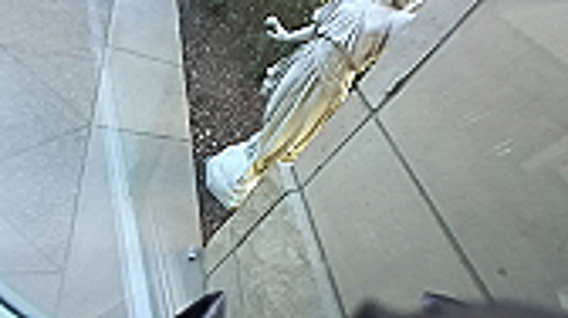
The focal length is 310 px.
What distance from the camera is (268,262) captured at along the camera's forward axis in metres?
0.782

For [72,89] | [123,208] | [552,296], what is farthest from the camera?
[72,89]

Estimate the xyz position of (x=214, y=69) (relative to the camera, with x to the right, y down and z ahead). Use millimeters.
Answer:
(-406, -537, 1831)

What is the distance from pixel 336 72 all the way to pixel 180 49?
4.613ft

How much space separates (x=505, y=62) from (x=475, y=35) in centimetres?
6.2

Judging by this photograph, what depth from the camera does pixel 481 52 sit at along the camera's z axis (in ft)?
1.395

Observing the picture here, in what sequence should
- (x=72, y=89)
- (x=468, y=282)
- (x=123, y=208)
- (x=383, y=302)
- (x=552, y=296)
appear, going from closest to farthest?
(x=552, y=296)
(x=468, y=282)
(x=383, y=302)
(x=123, y=208)
(x=72, y=89)

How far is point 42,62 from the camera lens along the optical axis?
149.4 centimetres

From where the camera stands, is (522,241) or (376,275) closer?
(522,241)

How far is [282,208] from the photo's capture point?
0.758m

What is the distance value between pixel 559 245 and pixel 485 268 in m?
0.089

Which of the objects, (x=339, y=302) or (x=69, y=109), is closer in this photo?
(x=339, y=302)

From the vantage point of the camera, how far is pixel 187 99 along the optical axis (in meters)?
1.690

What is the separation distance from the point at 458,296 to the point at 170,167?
4.119 feet

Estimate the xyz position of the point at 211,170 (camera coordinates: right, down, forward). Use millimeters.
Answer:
(-330, 58, 1421)

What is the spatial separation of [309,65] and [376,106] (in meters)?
0.451

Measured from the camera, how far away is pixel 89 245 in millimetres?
1106

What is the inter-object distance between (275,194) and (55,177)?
0.943 metres

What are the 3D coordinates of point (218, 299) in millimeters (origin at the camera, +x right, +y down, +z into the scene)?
(-31, 69, 148)

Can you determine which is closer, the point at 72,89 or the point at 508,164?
the point at 508,164

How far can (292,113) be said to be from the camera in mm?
1064

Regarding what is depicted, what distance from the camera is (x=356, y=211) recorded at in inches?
23.22

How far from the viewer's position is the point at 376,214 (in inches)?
21.66
